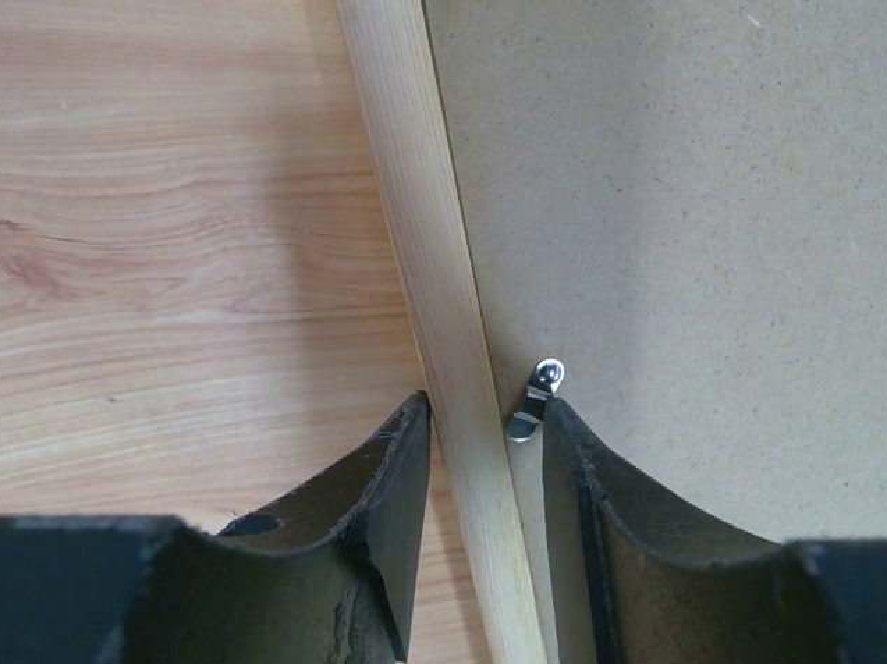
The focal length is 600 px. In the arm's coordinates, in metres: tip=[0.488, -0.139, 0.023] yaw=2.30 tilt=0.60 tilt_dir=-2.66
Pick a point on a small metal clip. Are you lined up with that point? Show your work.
Small metal clip: at (543, 382)
Spot straight below the gripper: (485, 410)
Offset right in the image ≈ 0.015 m
Offset up in the image ≈ 0.005 m
Image right, in the arm's axes = (cos(yaw), sin(yaw)) = (cos(2.30), sin(2.30)) = (-0.666, 0.746)
Image up, in the arm's axes = (-sin(yaw), cos(yaw)) = (-0.746, -0.666)
Move = offset right * image right + offset up * image up = 0.015 * (-0.666, 0.746) + 0.005 * (-0.746, -0.666) = (-0.014, 0.008) m
Target = tip + move = (0.488, -0.139) + (-0.014, 0.008) = (0.474, -0.131) m
Distance to move = sqrt((-0.014)^2 + 0.008^2) = 0.016 m
Lined up (within 0.02 m)? 0.016 < 0.02, so yes
